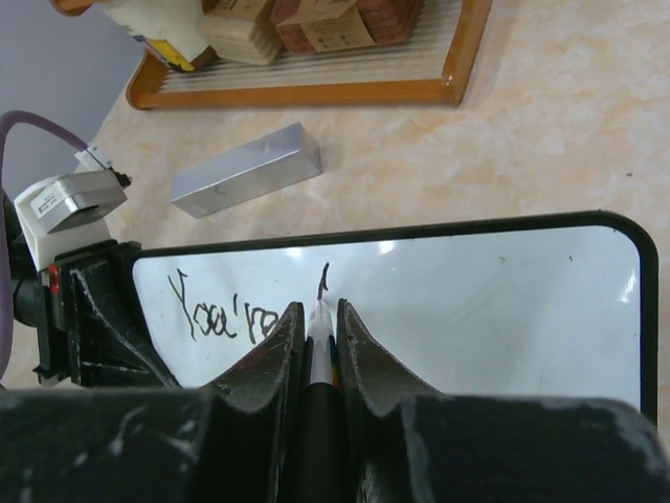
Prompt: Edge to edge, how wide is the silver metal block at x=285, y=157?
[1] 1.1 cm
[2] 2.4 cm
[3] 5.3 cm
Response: 3

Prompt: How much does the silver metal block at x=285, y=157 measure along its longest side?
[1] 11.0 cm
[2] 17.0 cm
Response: 2

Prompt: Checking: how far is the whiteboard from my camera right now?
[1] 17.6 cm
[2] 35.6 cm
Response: 1

